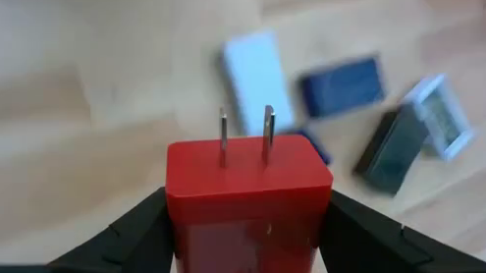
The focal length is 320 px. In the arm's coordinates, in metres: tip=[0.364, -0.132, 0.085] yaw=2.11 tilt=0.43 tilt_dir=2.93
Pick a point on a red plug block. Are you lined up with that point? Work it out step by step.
Red plug block: at (249, 184)
Spot straight below the gripper: (248, 198)
Error right in the picture ~ -0.010 m
Error up in the picture ~ 0.010 m
Picture right, in the arm's axes = (cos(yaw), sin(yaw)) = (cos(2.11), sin(2.11)) = (-0.513, 0.858)
Picture up, in the arm's axes = (-sin(yaw), cos(yaw)) = (-0.858, -0.513)
Move = error right * picture right + error up * picture up = -0.010 * (-0.513, 0.858) + 0.010 * (-0.858, -0.513) = (-0.003, -0.014) m
Target = tip + move = (0.364, -0.132) + (-0.003, -0.014) = (0.361, -0.146) m
Distance to move = sqrt((-0.003)**2 + (-0.014)**2) = 0.014 m
Lined up (within 0.02 m)? 0.014 < 0.02, so yes
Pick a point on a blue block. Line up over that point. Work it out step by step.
Blue block: at (344, 86)
Spot straight below the gripper: (248, 198)
Error right in the picture ~ 0.108 m
Error up in the picture ~ 0.053 m
Picture right, in the arm's axes = (cos(yaw), sin(yaw)) = (cos(2.11), sin(2.11)) = (-0.513, 0.858)
Picture up, in the arm's axes = (-sin(yaw), cos(yaw)) = (-0.858, -0.513)
Move = error right * picture right + error up * picture up = 0.108 * (-0.513, 0.858) + 0.053 * (-0.858, -0.513) = (-0.101, 0.065) m
Target = tip + move = (0.364, -0.132) + (-0.101, 0.065) = (0.263, -0.067) m
Distance to move = sqrt((-0.101)**2 + 0.065**2) = 0.120 m
Already lined up (within 0.02 m)? 0.120 >= 0.02, so no
